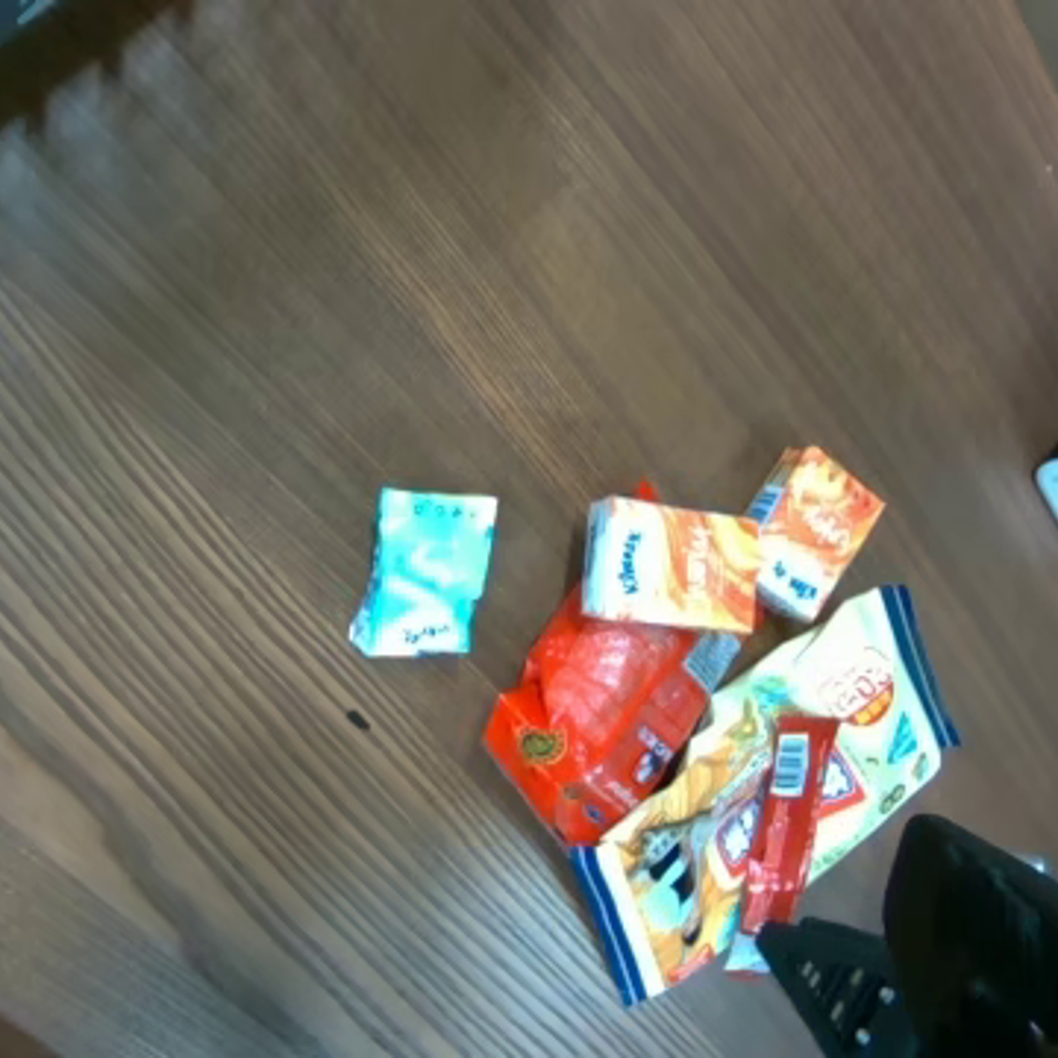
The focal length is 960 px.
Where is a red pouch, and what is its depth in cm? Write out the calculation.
Position in the image: (603, 706)
Endpoints: (528, 659), (672, 755)
Apparent size = √((672 - 528)² + (755 - 659)²) = 173 px
Physical size ≈ 8.4 cm
Depth = focal length · physical size / apparent size = 960 · 8.4 / 173 = 46.6 cm
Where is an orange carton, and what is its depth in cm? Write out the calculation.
Position in the image: (812, 509)
Endpoints: (756, 503), (850, 563)
Apparent size = √((850 - 756)² + (563 - 503)²) = 112 px
Physical size ≈ 5.6 cm
Depth = focal length · physical size / apparent size = 960 · 5.6 / 112 = 48.0 cm
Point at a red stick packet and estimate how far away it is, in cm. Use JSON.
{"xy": [806, 733], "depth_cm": 47.2}
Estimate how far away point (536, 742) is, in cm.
43.0
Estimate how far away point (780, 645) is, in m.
0.473
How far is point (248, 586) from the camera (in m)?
0.409
